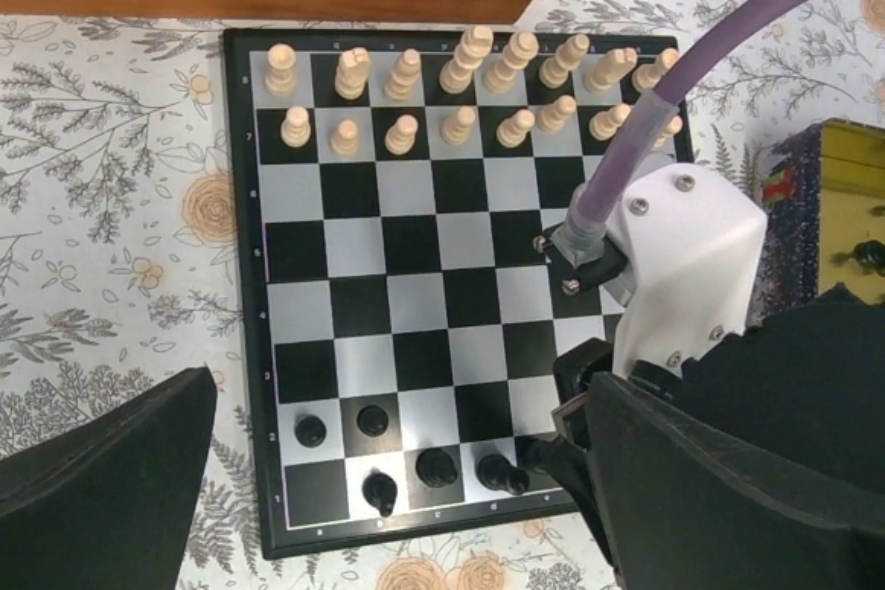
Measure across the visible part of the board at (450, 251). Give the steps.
Real size ≈ 28.2 cm
Endpoints: (450, 32), (450, 529)
Apparent size = 529 - 32 = 497 px
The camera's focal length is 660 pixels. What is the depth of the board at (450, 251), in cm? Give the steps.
Distance from the camera = focal length * real size / apparent size = 660 * 28.2 / 497 = 37.4 cm
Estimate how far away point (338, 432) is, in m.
0.345
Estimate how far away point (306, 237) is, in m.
0.353
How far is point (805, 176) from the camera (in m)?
0.392
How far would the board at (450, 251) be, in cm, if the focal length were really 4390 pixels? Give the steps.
Distance from the camera = focal length * real size / apparent size = 4390 * 28.2 / 497 = 249.1 cm
